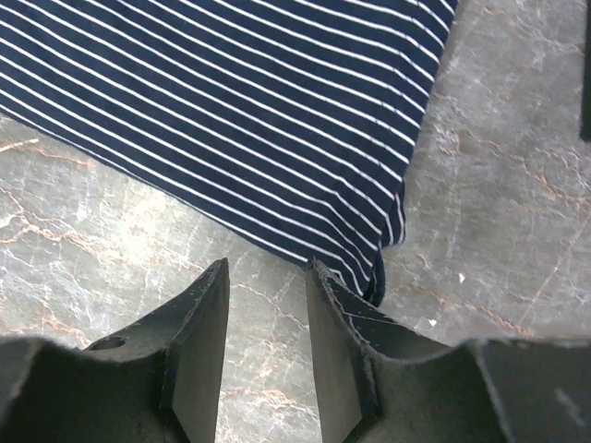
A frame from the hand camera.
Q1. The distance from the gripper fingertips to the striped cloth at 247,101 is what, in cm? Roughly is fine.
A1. 7 centimeters

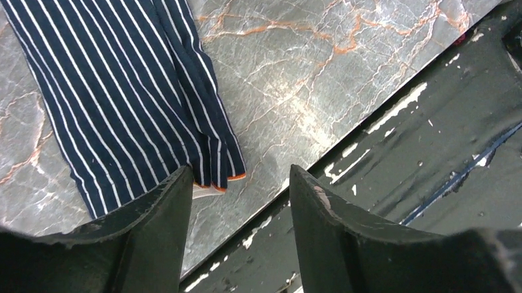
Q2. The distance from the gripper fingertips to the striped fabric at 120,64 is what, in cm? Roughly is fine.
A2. 9 centimeters

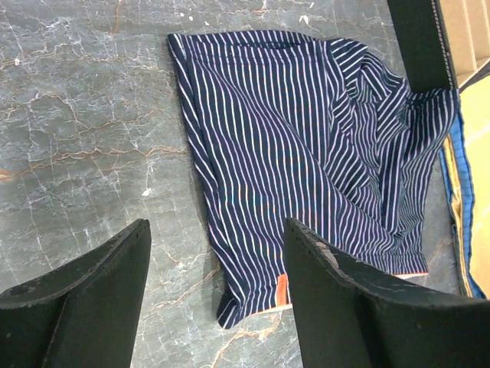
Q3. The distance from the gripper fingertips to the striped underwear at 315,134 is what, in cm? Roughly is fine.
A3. 19 centimeters

